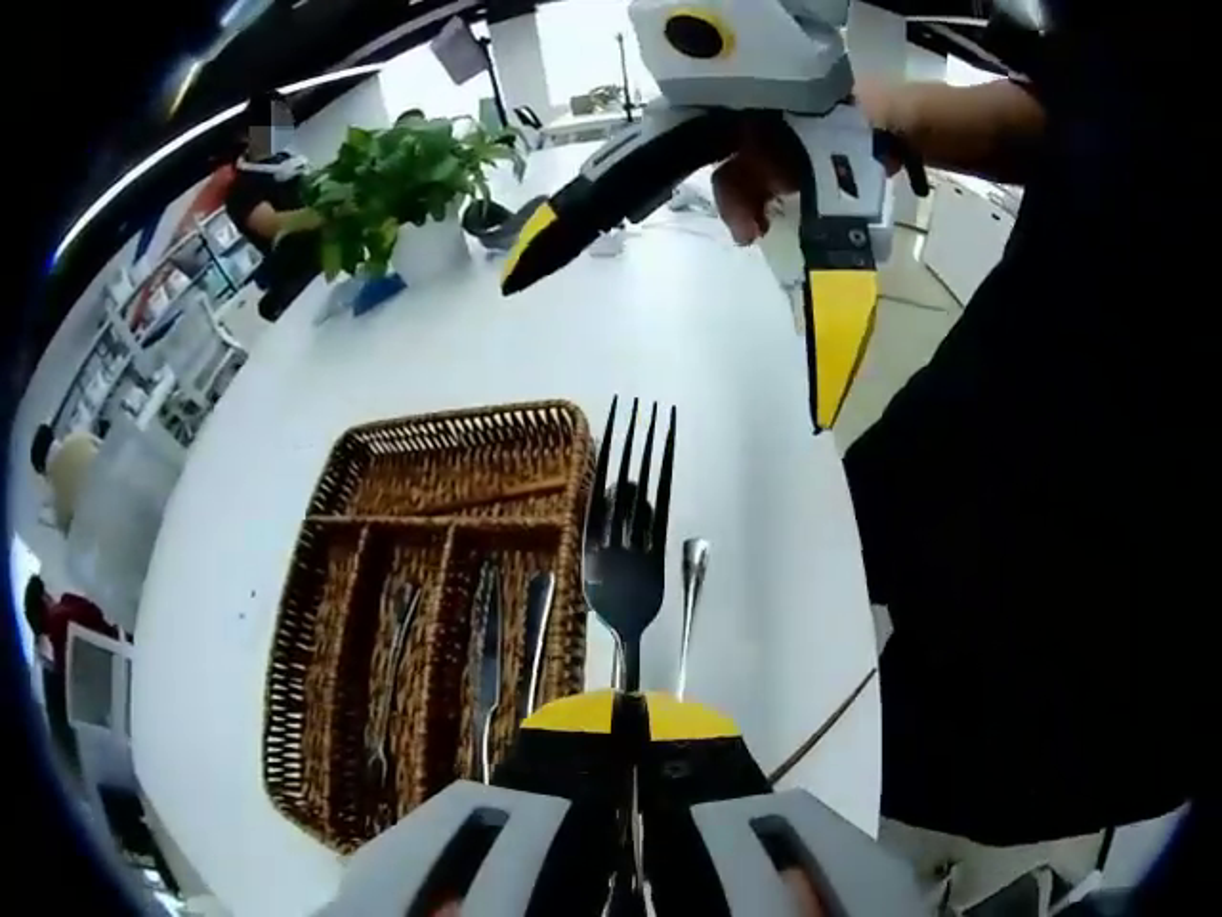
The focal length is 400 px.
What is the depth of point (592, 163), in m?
0.142
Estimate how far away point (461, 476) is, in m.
0.320
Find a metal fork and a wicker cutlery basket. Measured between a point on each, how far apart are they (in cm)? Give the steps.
Metal fork: pixel (625, 535), depth ≈ 13.7 cm
Wicker cutlery basket: pixel (422, 497), depth ≈ 31.1 cm
Difference in the image plane ≈ 17.8 cm
Depth difference = 31.1 - 13.7 = 17.4 cm
Straight-line distance = √(difference in the image plane² + depth difference²) = √(17.8² + 17.4²) = 24.9 cm
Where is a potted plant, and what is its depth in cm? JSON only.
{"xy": [388, 199], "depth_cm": 37.7}
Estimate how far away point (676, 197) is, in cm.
57.0
